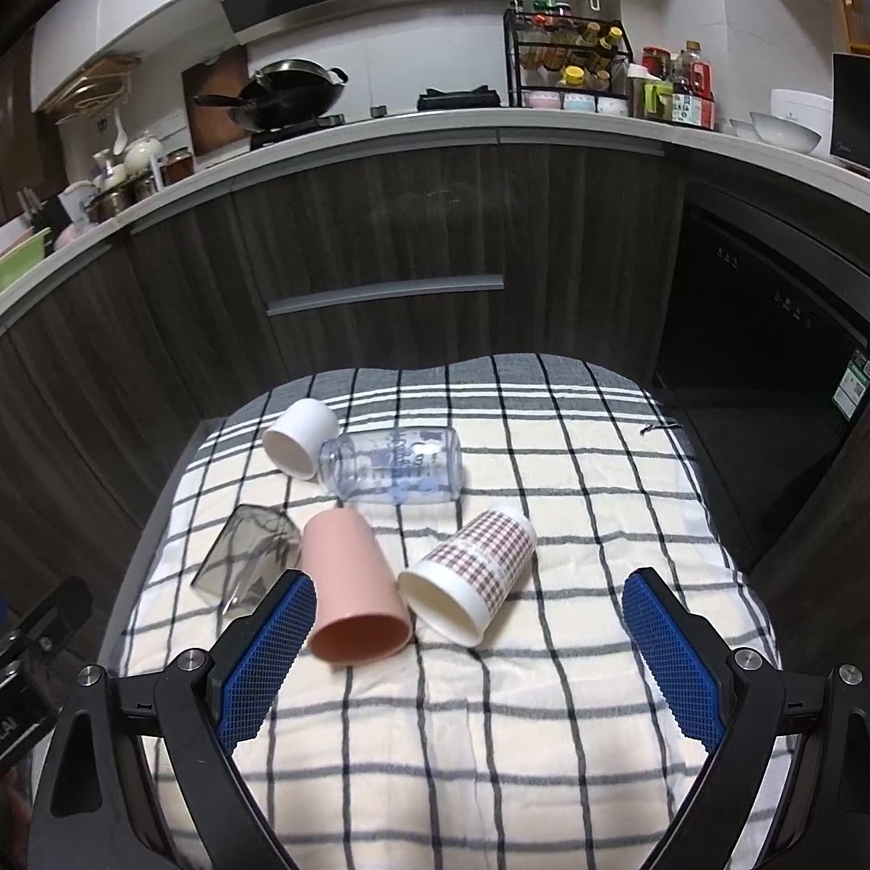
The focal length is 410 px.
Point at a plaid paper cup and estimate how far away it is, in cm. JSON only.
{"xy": [472, 575], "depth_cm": 26.2}
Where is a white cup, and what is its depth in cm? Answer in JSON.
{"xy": [299, 436], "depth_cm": 37.7}
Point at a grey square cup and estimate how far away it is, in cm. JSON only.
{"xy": [248, 559], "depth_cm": 29.7}
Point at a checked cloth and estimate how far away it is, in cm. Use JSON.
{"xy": [582, 535], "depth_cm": 35.0}
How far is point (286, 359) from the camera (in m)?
1.03
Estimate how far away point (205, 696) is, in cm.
6.2
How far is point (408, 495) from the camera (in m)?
0.36
